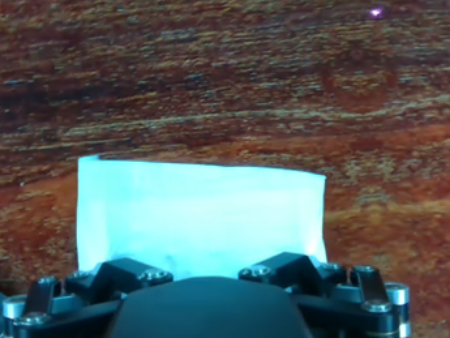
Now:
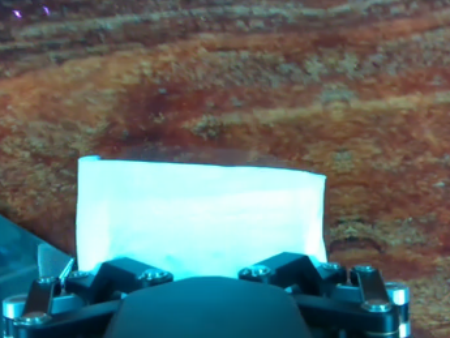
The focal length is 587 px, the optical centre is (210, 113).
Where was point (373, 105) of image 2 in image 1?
[408, 206]
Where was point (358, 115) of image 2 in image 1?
[393, 216]
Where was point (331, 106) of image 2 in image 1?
[369, 207]
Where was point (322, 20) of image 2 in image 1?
[360, 123]
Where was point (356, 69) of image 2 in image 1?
[392, 172]
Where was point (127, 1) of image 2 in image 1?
[171, 103]
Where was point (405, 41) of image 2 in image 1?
[437, 145]
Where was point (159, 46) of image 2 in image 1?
[203, 147]
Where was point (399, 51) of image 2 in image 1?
[433, 155]
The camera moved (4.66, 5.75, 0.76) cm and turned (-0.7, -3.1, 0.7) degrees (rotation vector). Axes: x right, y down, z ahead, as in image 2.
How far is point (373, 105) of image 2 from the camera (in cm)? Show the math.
In image 1: (408, 206)
Lens distortion: small
Without the rotation = (408, 206) rotated by (0.7, 3.1, -0.7) degrees = (445, 198)
Shift in y = 198 - 105 = 93 px
Pixels from centre = 198 - 113 = 85 px
Depth = (focal length × move down - pixels from centre × move ahead) / shift = (587 × 5.75 - 85 × 0.76) / 93 = (3375.25 - 64.6) / 93 = 3310.65 / 93 = 35.6 cm
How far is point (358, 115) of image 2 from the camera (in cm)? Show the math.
In image 1: (393, 216)
Lens distortion: small
Without the rotation = (393, 216) rotated by (0.7, 3.1, -0.7) degrees = (429, 208)
Shift in y = 208 - 115 = 93 px
Pixels from centre = 208 - 113 = 95 px
Depth = (focal length × move down - pixels from centre × move ahead) / shift = (587 × 5.75 - 95 × 0.76) / 93 = (3375.25 - 72.2) / 93 = 3303.05 / 93 = 35.5 cm
